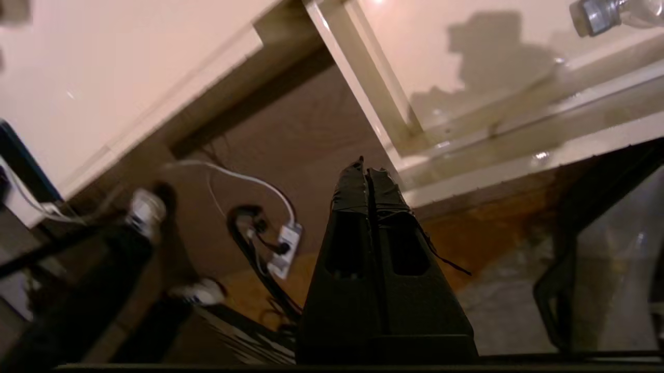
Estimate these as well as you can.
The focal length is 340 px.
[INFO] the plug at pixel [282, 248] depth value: 102.6 centimetres
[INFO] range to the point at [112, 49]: 34.6 centimetres
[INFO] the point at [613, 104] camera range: 26.1 centimetres
